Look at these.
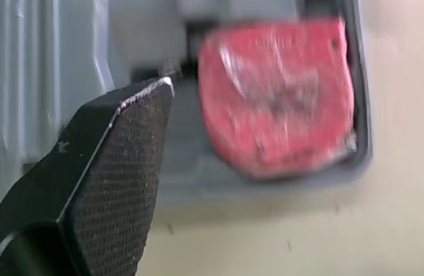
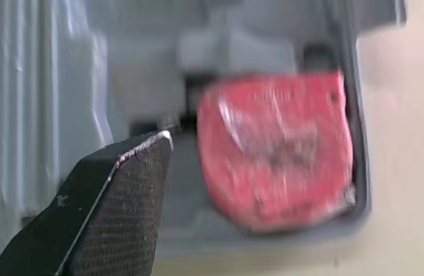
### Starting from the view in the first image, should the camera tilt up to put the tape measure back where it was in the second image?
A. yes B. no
A

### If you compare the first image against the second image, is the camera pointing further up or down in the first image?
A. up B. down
B

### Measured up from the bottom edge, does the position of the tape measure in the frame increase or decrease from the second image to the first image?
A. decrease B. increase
B

